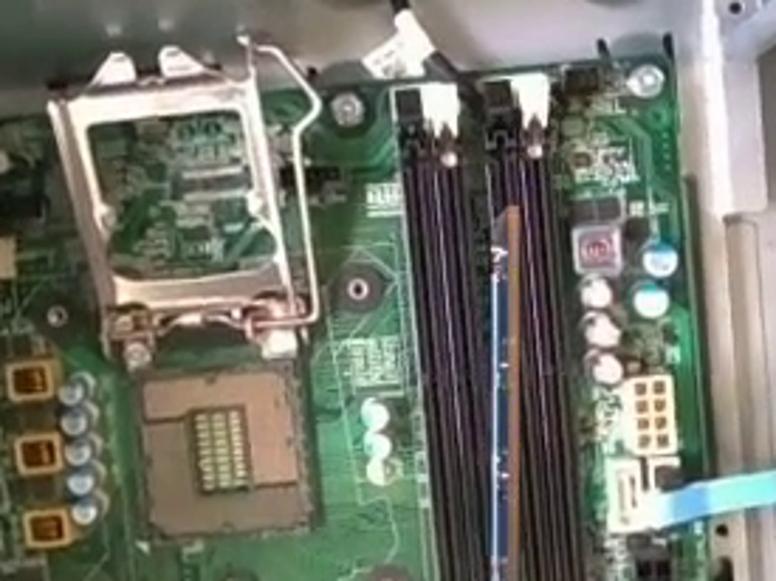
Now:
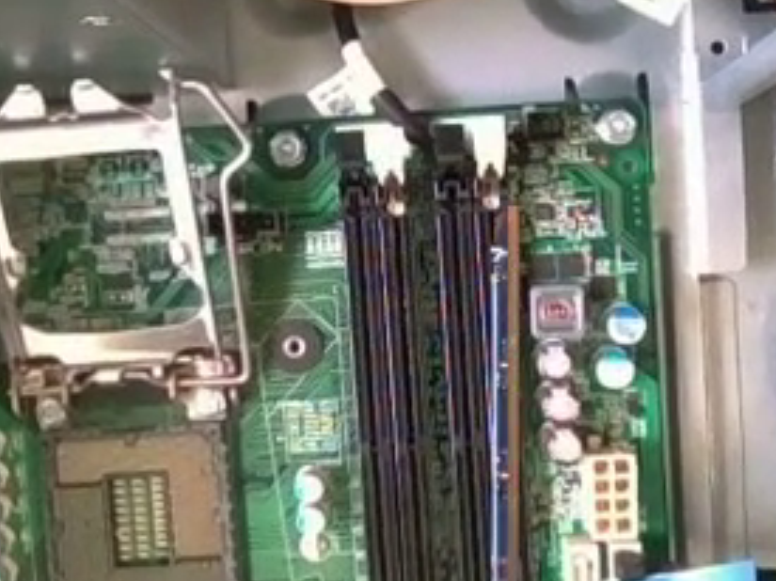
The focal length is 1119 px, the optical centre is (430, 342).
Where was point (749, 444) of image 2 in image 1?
[773, 368]
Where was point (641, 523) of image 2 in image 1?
[679, 440]
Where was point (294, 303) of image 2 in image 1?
[357, 249]
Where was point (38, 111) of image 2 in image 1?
[129, 76]
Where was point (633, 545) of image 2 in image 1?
[672, 460]
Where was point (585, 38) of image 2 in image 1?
[614, 2]
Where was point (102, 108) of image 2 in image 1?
[187, 72]
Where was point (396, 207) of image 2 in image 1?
[449, 158]
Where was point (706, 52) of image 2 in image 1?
[725, 12]
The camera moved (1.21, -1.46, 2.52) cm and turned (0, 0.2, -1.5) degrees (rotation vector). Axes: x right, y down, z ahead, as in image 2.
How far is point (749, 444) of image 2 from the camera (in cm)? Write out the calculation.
Same point in image 1: (773, 368)
Lens distortion: small
Without the rotation = (773, 368) rotated by (0, -0.2, 1.5) degrees = (768, 377)
Shift in y = 377 - 444 = -67 px
Pixels from centre = 377 - 342 = 35 px
Depth = (focal length * move down - pixels from centre * move ahead) / shift = (1119 * (-1.46) - 35 * 2.52) / (-67) = (-1633.74 - 88.2) / (-67) = -1721.94 / (-67) = 25.7 cm
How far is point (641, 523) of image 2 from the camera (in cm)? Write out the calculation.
Same point in image 1: (679, 440)
Lens distortion: small
Without the rotation = (679, 440) rotated by (0, -0.2, 1.5) degrees = (672, 446)
Shift in y = 446 - 523 = -77 px
Pixels from centre = 446 - 342 = 104 px
Depth = (focal length * move down - pixels from centre * move ahead) / shift = (1119 * (-1.46) - 104 * 2.52) / (-77) = (-1633.74 - 262.08) / (-77) = -1895.82 / (-77) = 24.6 cm
